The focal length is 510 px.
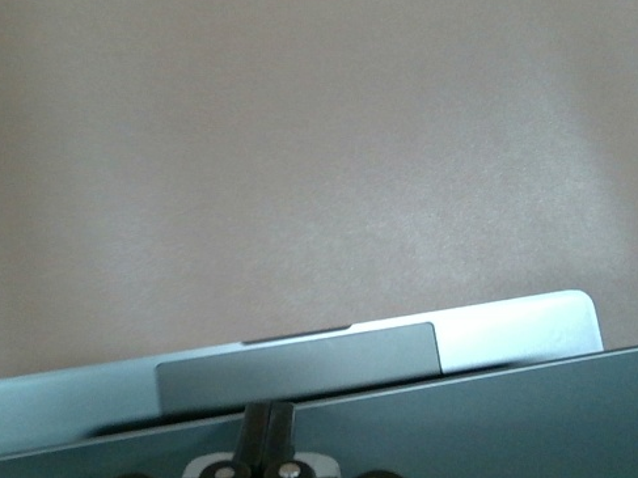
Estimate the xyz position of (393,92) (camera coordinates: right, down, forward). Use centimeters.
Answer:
(4.0, -7.9, 27.5)

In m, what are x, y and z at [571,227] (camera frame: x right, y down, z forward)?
(0.134, -0.006, 0.273)

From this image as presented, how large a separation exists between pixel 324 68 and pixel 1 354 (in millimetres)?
217

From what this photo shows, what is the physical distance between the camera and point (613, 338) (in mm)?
266

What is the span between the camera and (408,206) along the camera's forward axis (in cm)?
26.6

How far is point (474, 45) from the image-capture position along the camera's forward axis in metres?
0.28

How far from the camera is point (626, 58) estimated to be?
0.953ft

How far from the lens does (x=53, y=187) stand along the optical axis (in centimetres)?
25.1

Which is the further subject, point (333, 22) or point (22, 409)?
point (333, 22)

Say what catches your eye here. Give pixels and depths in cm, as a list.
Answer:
- lid (533, 448): 15.9 cm
- trackpad (299, 369): 24.4 cm

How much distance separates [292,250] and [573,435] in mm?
145

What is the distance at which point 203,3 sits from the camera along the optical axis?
0.27 metres

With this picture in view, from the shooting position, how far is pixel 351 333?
25.0cm

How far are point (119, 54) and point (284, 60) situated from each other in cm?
8.7

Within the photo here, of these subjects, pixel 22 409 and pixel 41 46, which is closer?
pixel 22 409

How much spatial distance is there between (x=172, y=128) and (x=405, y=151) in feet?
0.40

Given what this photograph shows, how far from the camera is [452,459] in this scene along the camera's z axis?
156 millimetres

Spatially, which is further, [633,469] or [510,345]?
[510,345]
